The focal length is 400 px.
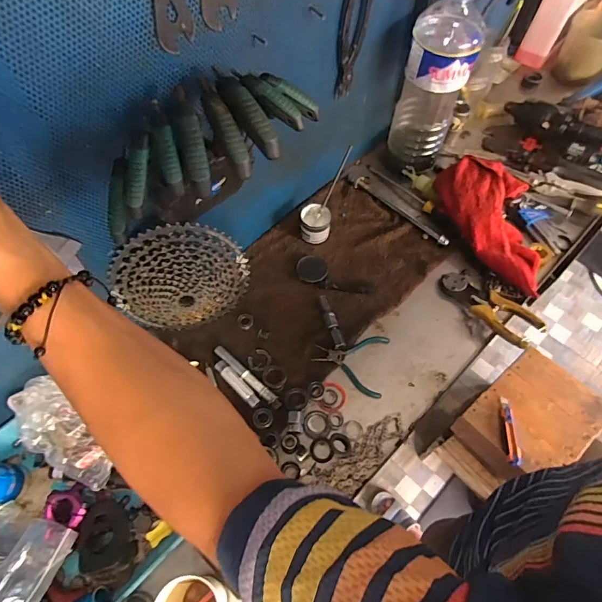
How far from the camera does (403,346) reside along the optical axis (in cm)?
63.5

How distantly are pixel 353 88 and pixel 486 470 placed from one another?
1056 millimetres

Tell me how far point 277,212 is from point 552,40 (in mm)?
791

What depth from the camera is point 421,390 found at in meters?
0.603

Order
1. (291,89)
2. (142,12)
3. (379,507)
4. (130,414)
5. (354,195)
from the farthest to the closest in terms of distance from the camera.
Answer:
(379,507), (354,195), (291,89), (142,12), (130,414)

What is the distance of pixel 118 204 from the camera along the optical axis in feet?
1.232

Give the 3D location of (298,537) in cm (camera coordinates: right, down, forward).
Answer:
(-0.2, 12.4, 20.1)

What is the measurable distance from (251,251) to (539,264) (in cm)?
50.7

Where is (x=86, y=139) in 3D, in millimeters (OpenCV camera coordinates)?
(-219, -163, 407)

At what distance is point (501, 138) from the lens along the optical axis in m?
0.890

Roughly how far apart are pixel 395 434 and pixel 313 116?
0.437 meters

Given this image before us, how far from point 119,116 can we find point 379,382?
1.588 ft

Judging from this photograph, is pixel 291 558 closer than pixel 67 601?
Yes

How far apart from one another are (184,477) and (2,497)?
1.433ft

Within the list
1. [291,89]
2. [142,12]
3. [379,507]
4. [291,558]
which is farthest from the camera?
[379,507]

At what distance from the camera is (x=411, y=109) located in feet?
2.570

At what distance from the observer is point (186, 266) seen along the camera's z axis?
0.547 m

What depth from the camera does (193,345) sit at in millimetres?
643

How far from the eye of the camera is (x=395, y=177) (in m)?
0.829

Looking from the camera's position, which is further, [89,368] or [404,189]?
[404,189]

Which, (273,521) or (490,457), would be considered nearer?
(273,521)

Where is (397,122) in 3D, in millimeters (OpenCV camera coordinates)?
(189, -346, 796)

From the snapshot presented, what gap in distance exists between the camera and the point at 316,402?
0.595 meters
